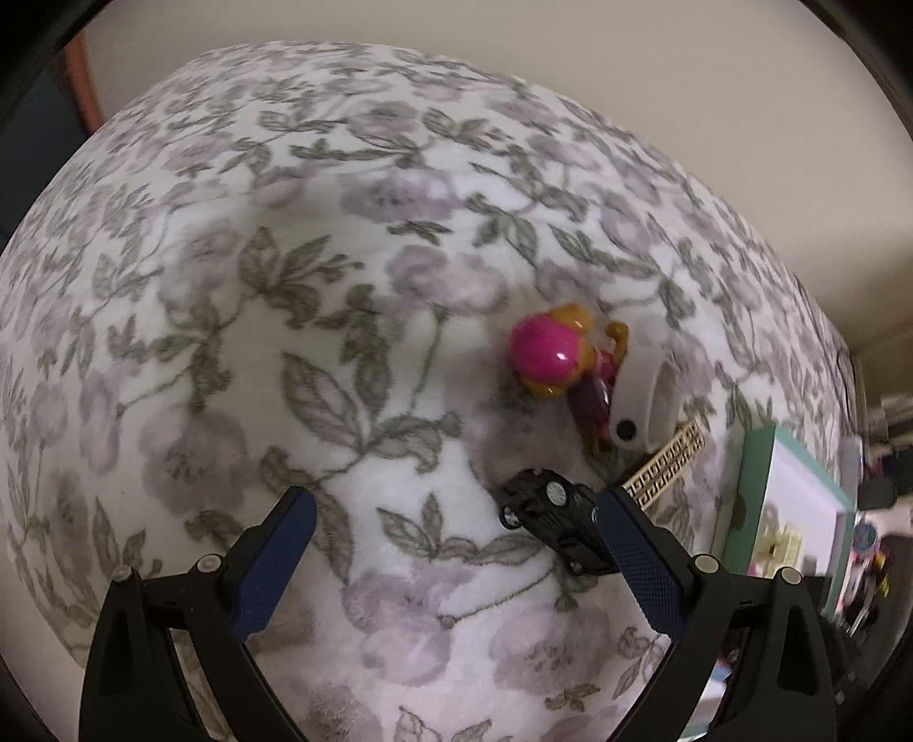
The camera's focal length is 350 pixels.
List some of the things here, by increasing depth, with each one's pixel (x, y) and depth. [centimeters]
black toy car: [558, 512], 13.4 cm
white plastic ring: [646, 399], 13.6 cm
beige patterned strip: [650, 482], 15.9 cm

